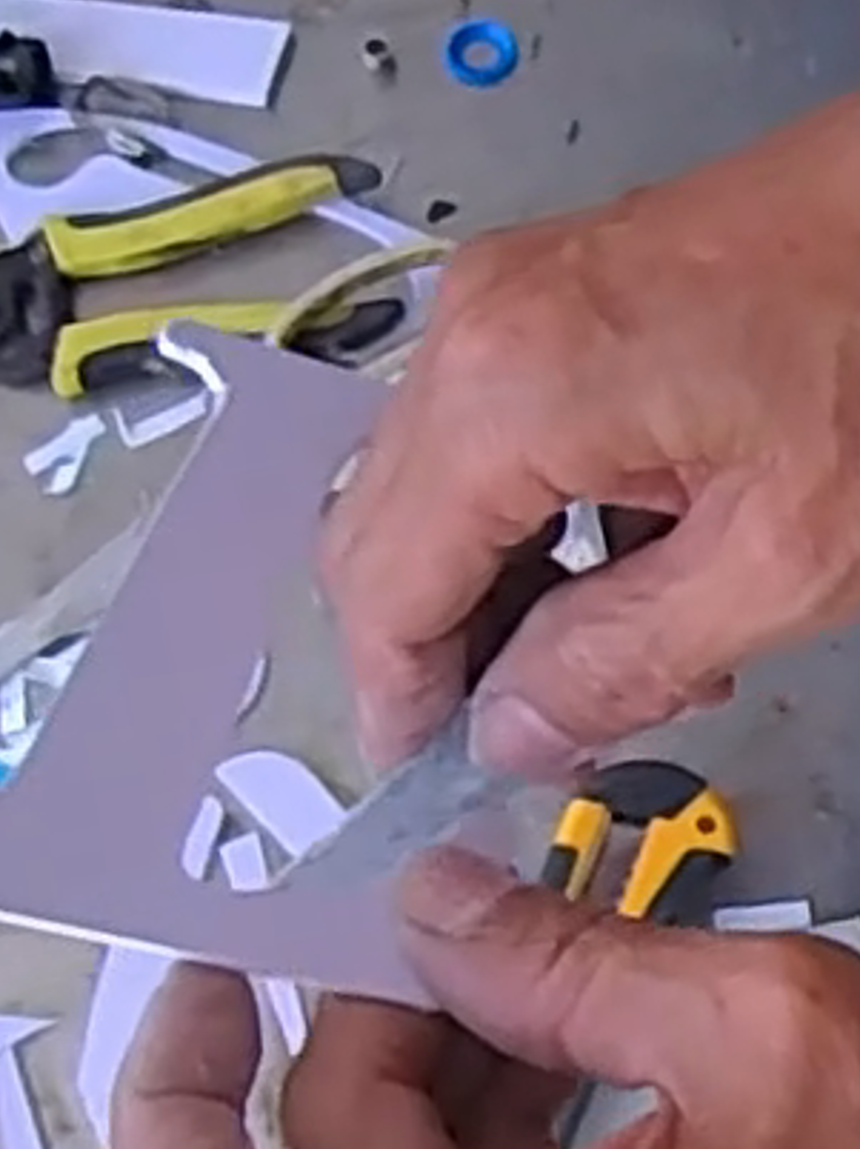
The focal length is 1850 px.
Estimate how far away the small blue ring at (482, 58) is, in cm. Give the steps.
Edge pixels: (442, 53), (521, 53)
Actual span ≈ 2.5 cm
Span in the image = 521 - 442 = 79 px
Depth = focal length × actual span / span in the image = 1850 × 2.5 / 79 = 58.5 cm
